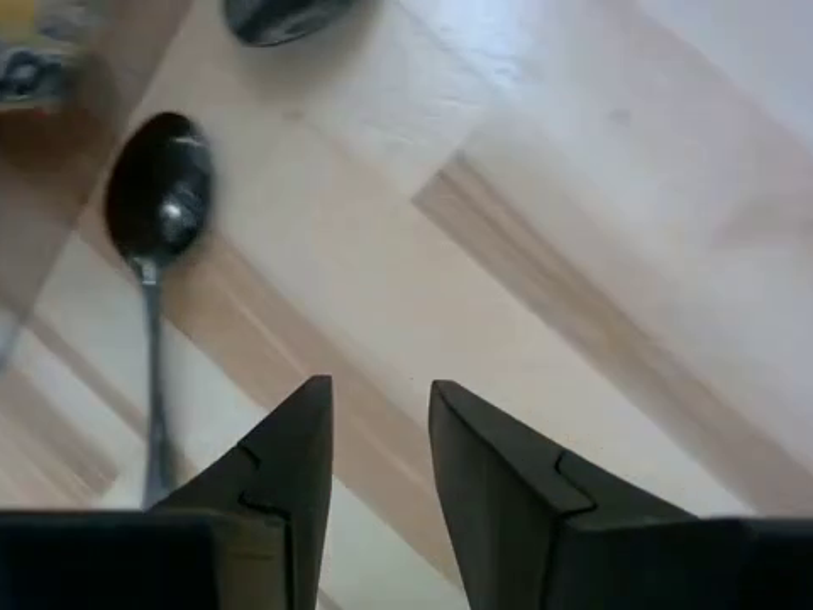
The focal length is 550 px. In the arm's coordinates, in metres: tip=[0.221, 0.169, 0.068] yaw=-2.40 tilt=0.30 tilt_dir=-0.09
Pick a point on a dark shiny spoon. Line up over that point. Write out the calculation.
Dark shiny spoon: pixel (160, 178)
Spot straight below the gripper: (412, 331)
Offset right in the picture ≈ -0.085 m
Offset up in the picture ≈ 0.051 m
Picture right, in the arm's axes = (cos(yaw), sin(yaw)) = (cos(-2.40), sin(-2.40)) = (-0.737, -0.675)
Picture up, in the arm's axes = (-sin(yaw), cos(yaw)) = (0.675, -0.737)
Move = offset right × picture right + offset up × picture up = -0.085 × (-0.737, -0.675) + 0.051 × (0.675, -0.737) = (0.097, 0.020) m
Target = tip + move = (0.221, 0.169) + (0.097, 0.020) = (0.318, 0.189) m
Length of the move = √(0.097² + 0.020²) = 0.099 m
Lined up already (within 0.02 m)? 0.099 ≥ 0.02, so no
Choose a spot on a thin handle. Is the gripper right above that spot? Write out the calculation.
Thin handle: pixel (160, 465)
Spot straight below the gripper: (412, 331)
Offset right in the picture ≈ -0.093 m
Offset up in the picture ≈ -0.054 m
Picture right, in the arm's axes = (cos(yaw), sin(yaw)) = (cos(-2.40), sin(-2.40)) = (-0.737, -0.675)
Picture up, in the arm's axes = (-sin(yaw), cos(yaw)) = (0.675, -0.737)
Move = offset right × picture right + offset up × picture up = -0.093 × (-0.737, -0.675) + (-0.054) × (0.675, -0.737) = (0.032, 0.103) m
Target = tip + move = (0.221, 0.169) + (0.032, 0.103) = (0.253, 0.272) m
Length of the move = √(0.032² + 0.103²) = 0.108 m
Lined up (within 0.02 m)? 0.108 ≥ 0.02, so no
